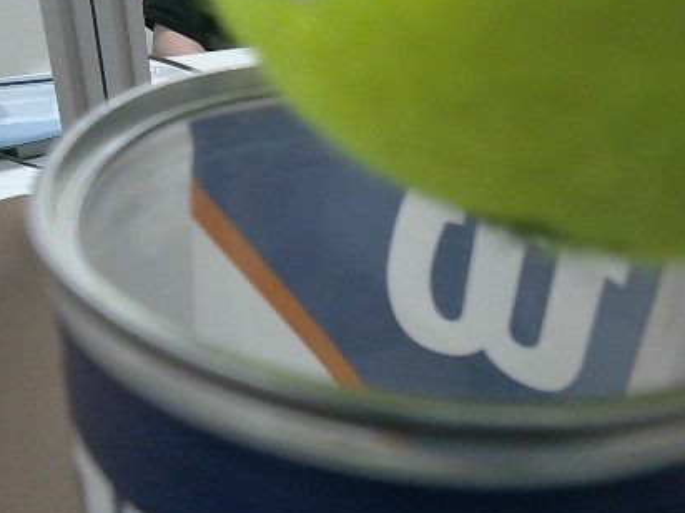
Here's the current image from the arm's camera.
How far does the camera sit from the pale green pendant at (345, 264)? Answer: I can't tell, because I don't see any pale green pendant.
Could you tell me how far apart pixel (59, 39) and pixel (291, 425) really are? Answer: Roughly 17.3 in in a straight line.
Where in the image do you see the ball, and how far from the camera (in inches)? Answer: (534, 4), 3.6 in
